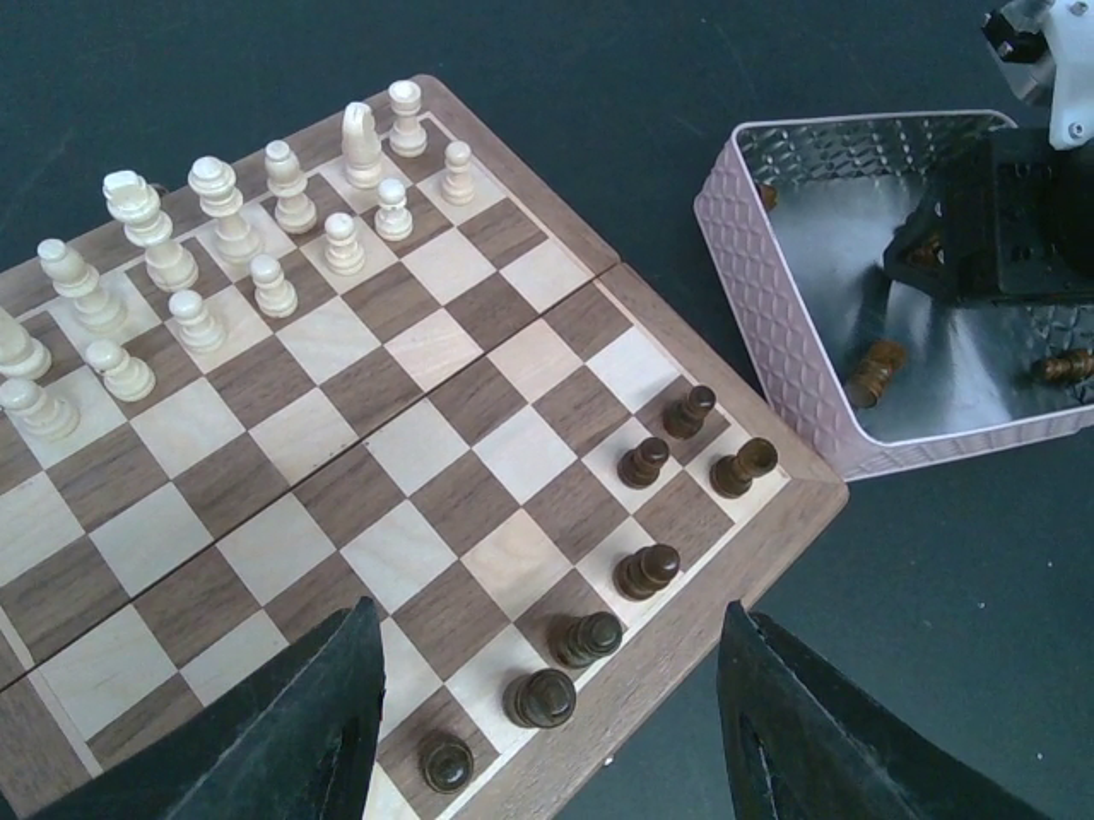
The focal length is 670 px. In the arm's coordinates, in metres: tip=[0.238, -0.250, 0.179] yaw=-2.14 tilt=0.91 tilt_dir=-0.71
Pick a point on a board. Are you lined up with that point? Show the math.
Board: pixel (394, 494)
Going straight down, the gripper lands at: (480, 696)
Gap right in the picture ≈ -0.036 m
Gap up in the picture ≈ 0.069 m
Picture right, in the arm's axes = (cos(yaw), sin(yaw)) = (cos(-2.14), sin(-2.14)) = (-0.539, -0.842)
Picture up, in the arm's axes = (-sin(yaw), cos(yaw)) = (0.842, -0.539)
Move = gap right * picture right + gap up * picture up = -0.036 * (-0.539, -0.842) + 0.069 * (0.842, -0.539) = (0.078, -0.007) m
New position = tip + move = (0.238, -0.250) + (0.078, -0.007) = (0.316, -0.257) m
Length of the move = sqrt(0.078^2 + (-0.007)^2) = 0.078 m
Lined up (within 0.02 m)? 0.078 >= 0.02, so no
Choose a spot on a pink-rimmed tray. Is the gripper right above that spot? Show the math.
Pink-rimmed tray: pixel (768, 284)
Going straight down, the gripper lands at: (480, 696)
Gap right in the picture ≈ 0.120 m
Gap up in the picture ≈ 0.173 m
Picture right, in the arm's axes = (cos(yaw), sin(yaw)) = (cos(-2.14), sin(-2.14)) = (-0.539, -0.842)
Picture up, in the arm's axes = (-sin(yaw), cos(yaw)) = (0.842, -0.539)
Move = gap right * picture right + gap up * picture up = 0.120 * (-0.539, -0.842) + 0.173 * (0.842, -0.539) = (0.081, -0.194) m
New position = tip + move = (0.238, -0.250) + (0.081, -0.194) = (0.319, -0.444) m
Length of the move = sqrt(0.081^2 + (-0.194)^2) = 0.210 m
Lined up (within 0.02 m)? 0.210 >= 0.02, so no
